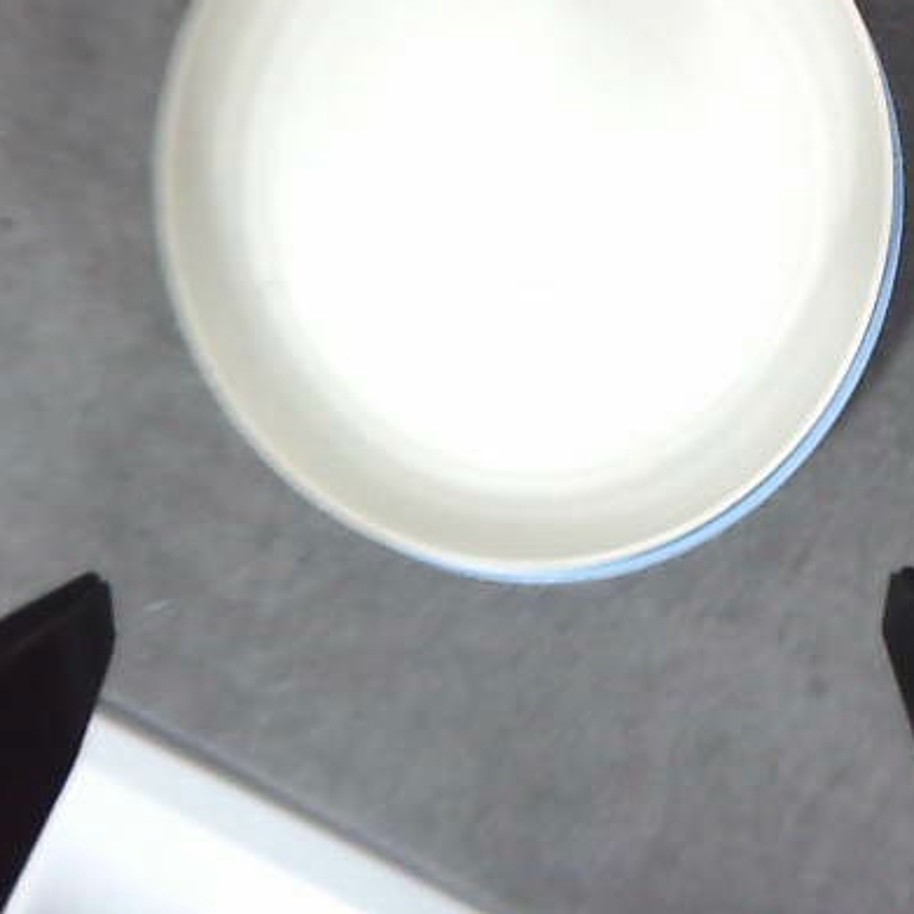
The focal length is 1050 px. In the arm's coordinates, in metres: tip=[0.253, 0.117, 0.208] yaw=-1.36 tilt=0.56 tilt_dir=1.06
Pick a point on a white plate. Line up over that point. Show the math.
White plate: at (529, 162)
Spot straight below the gripper: (771, 462)
Error right in the picture ~ -0.071 m
Error up in the picture ~ 0.083 m
Picture right, in the arm's axes = (cos(yaw), sin(yaw)) = (cos(-1.36), sin(-1.36)) = (0.209, -0.978)
Picture up, in the arm's axes = (-sin(yaw), cos(yaw)) = (0.978, 0.209)
Move = error right * picture right + error up * picture up = -0.071 * (0.209, -0.978) + 0.083 * (0.978, 0.209) = (0.066, 0.087) m
Target = tip + move = (0.253, 0.117) + (0.066, 0.087) = (0.319, 0.204) m
Distance to move = sqrt(0.066**2 + 0.087**2) = 0.109 m
Already lined up (within 0.02 m)? 0.109 >= 0.02, so no
